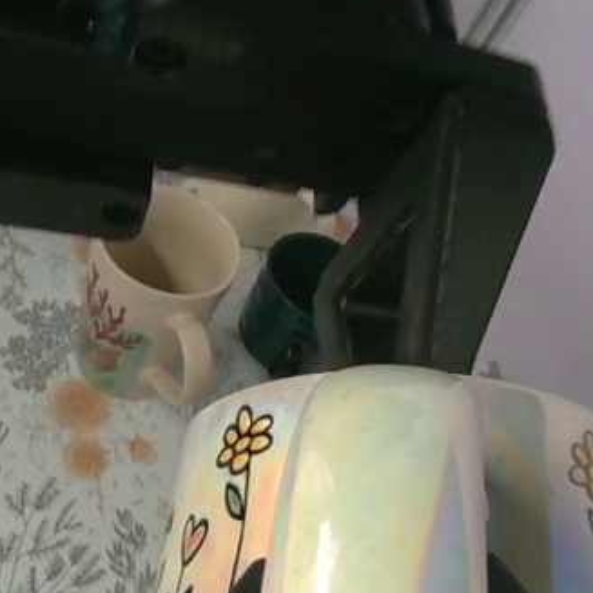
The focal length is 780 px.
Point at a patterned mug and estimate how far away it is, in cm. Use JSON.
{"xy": [561, 472], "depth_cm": 11.1}
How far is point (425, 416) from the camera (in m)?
0.069
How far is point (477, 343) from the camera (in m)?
0.126
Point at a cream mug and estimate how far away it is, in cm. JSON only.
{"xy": [133, 303], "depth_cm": 47.2}
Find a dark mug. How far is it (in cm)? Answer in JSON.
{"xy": [278, 334], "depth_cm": 60.1}
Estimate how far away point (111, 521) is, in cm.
51.0
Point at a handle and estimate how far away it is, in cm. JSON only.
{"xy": [193, 358], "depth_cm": 46.6}
